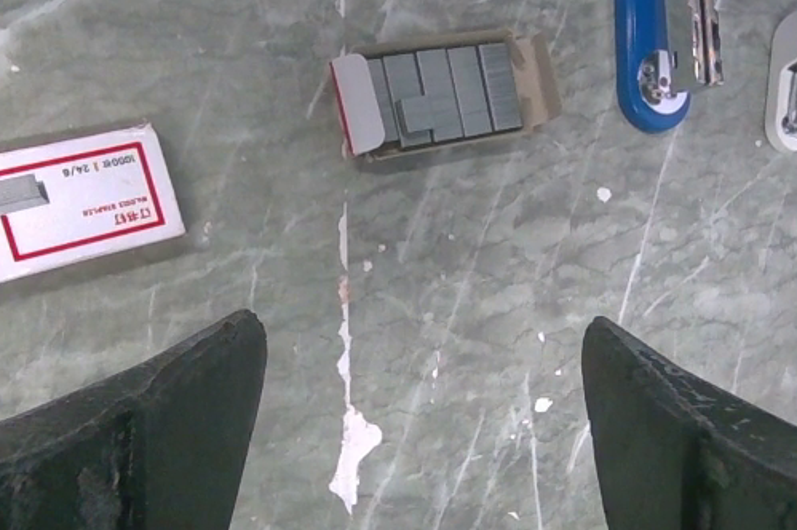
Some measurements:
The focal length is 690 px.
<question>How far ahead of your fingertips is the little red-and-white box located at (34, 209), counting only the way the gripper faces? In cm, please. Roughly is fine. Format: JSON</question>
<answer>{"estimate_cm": 5}</answer>
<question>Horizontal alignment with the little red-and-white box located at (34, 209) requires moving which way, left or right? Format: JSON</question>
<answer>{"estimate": "left"}</answer>
